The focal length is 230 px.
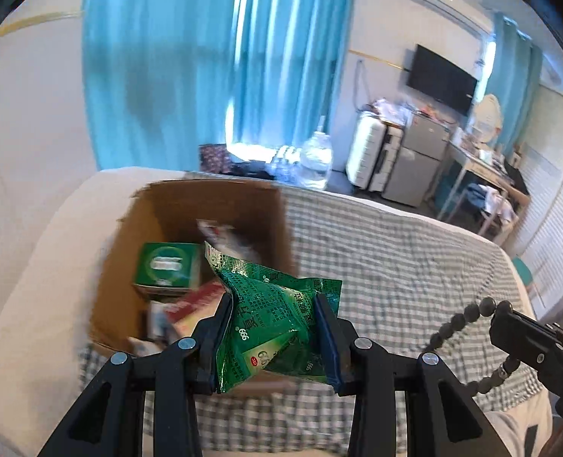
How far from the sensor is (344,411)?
0.780 ft

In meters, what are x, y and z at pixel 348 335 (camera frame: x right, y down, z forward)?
(0.026, 0.040, 0.079)

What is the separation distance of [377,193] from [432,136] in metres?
0.675

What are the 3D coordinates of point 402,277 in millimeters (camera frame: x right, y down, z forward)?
(252, 98, 430)

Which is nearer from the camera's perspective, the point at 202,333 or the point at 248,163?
the point at 202,333

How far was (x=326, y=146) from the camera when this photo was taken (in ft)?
4.986

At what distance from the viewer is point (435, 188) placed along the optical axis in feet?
6.233

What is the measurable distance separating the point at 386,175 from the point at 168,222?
1687mm

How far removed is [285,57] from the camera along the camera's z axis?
60.90 inches

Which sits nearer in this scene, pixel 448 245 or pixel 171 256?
pixel 171 256

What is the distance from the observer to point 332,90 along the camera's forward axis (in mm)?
1662

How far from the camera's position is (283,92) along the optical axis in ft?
5.746

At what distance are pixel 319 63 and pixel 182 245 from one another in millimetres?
1904

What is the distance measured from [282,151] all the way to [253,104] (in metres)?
0.555

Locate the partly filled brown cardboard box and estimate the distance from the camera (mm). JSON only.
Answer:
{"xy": [191, 209], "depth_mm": 358}

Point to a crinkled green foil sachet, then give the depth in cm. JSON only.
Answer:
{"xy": [271, 315], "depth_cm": 9.7}

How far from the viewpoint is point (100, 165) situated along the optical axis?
63.2 centimetres

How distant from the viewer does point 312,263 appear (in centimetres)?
43.1

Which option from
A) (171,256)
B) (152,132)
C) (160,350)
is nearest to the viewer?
(160,350)
